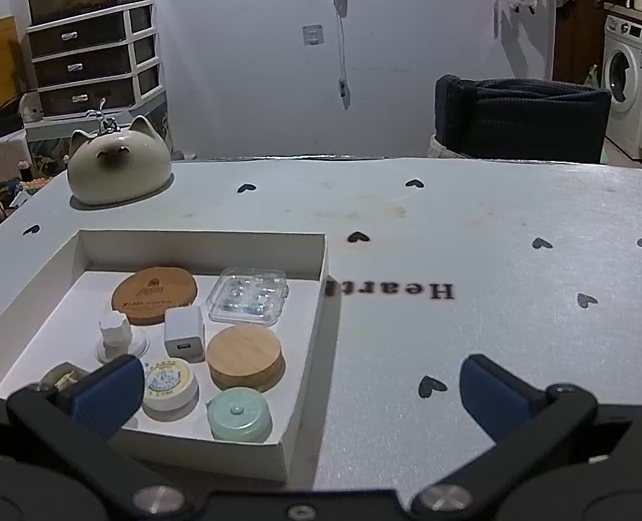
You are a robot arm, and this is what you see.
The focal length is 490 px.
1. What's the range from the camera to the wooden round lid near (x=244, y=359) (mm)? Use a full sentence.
Relative to the camera, the wooden round lid near (x=244, y=359) sits at a depth of 415 millimeters.
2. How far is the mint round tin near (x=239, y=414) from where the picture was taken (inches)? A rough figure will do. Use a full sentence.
The mint round tin near (x=239, y=414) sits 15 inches from the camera.
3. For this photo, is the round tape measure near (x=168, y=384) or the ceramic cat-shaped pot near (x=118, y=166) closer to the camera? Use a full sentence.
Of the round tape measure near (x=168, y=384) and the ceramic cat-shaped pot near (x=118, y=166), the camera is closer to the round tape measure.
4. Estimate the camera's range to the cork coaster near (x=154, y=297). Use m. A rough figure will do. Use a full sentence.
Looking through the camera, the cork coaster near (x=154, y=297) is about 0.51 meters away.
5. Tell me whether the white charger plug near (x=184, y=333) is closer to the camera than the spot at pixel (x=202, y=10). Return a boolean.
true
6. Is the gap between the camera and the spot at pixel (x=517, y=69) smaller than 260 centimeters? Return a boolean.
true
